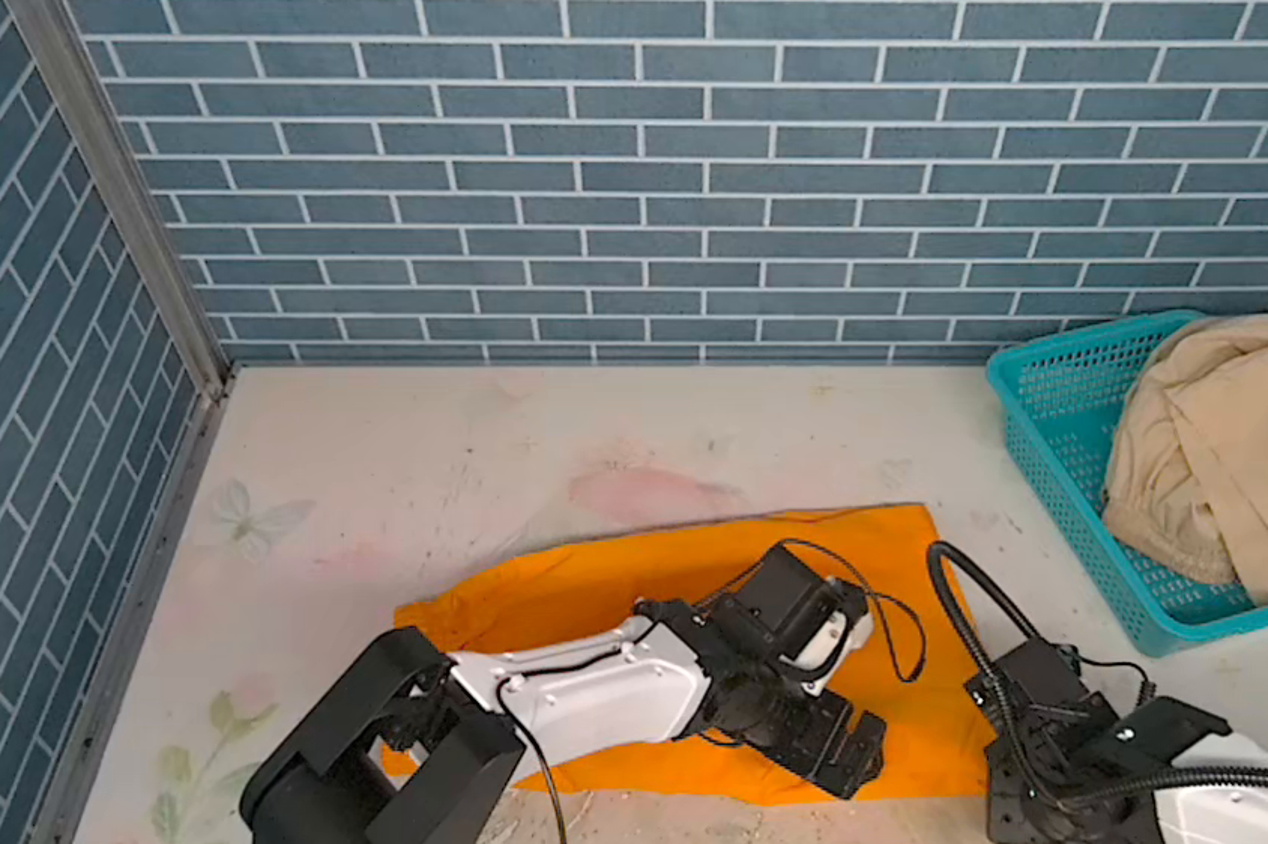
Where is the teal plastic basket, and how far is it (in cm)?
(1059, 395), 116.7 cm
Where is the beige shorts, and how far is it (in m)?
(1237, 443), 1.023 m
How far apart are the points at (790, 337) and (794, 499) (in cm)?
22.0
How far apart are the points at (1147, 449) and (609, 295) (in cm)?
57.5
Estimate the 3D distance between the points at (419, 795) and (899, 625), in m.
0.439
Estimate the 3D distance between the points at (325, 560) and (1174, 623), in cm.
78.3
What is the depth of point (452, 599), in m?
0.979
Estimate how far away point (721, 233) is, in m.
1.155
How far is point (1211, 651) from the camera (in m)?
1.008
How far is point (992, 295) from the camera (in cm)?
121.4
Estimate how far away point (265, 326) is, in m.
1.253
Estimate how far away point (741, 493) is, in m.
1.139
